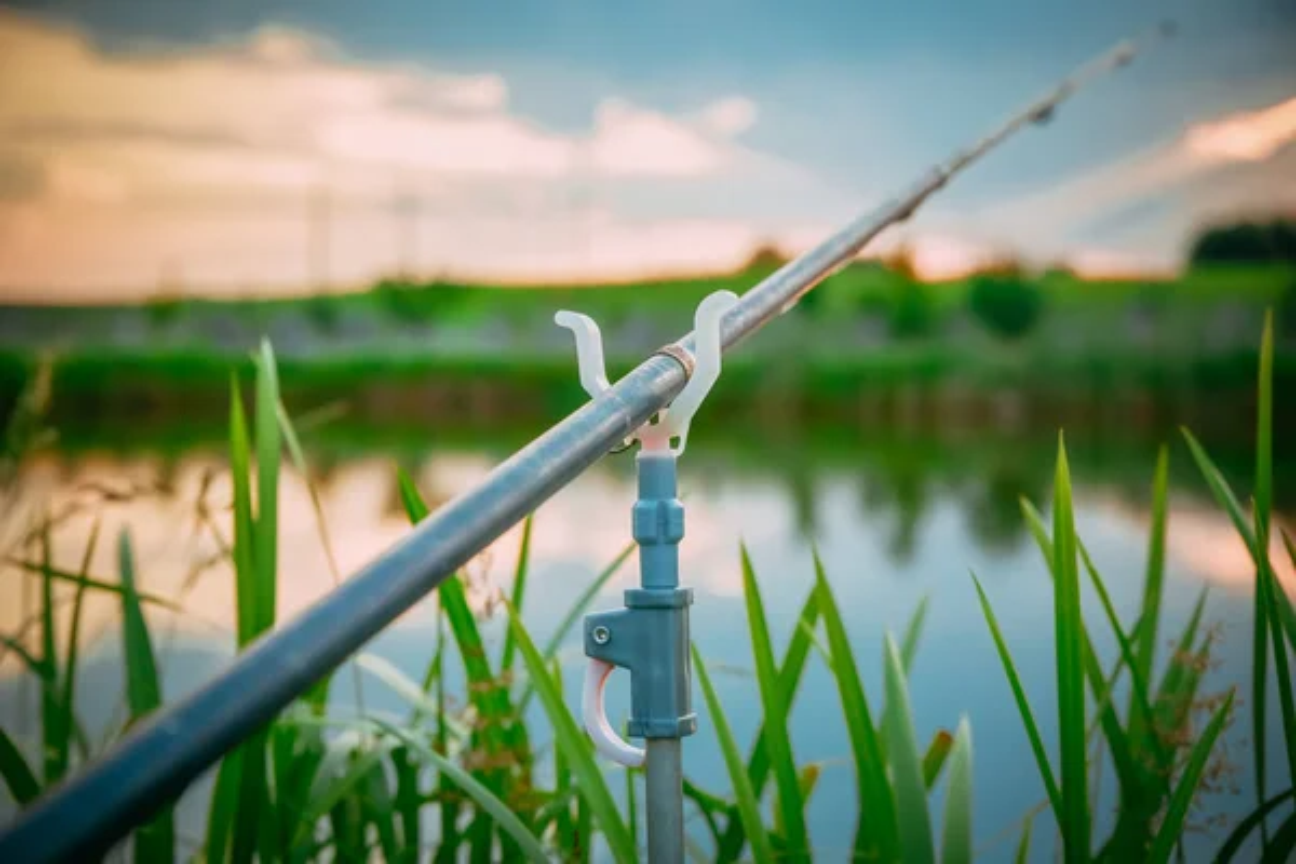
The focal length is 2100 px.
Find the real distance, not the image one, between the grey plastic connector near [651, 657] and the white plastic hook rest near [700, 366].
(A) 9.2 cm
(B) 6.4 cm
A
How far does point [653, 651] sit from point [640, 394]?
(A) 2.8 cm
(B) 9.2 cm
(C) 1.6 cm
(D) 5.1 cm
B
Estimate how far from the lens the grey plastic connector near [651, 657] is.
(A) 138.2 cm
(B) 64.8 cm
B
